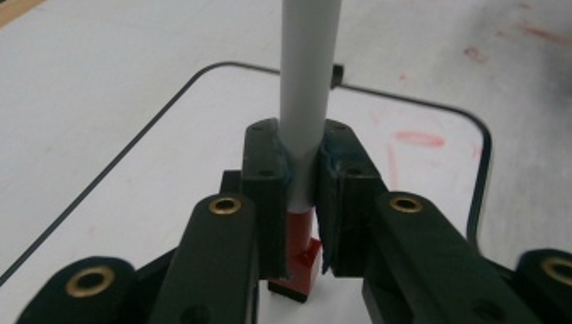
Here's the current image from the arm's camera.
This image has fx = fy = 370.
For the log: distance between the spot at pixel (175, 240) and the whiteboard at pixel (172, 167) (mm)?
roughly 41 mm

Tell me how far it is between the marker at pixel (309, 65) and the spot at pixel (513, 4). (in mm)
The distance is about 236 mm.

Which is at less depth: the marker at pixel (309, 65) or the whiteboard at pixel (172, 167)?
The marker is closest.

Give me the range from the camera to the spot at pixel (557, 16). (in mm)
The depth is 236 mm.

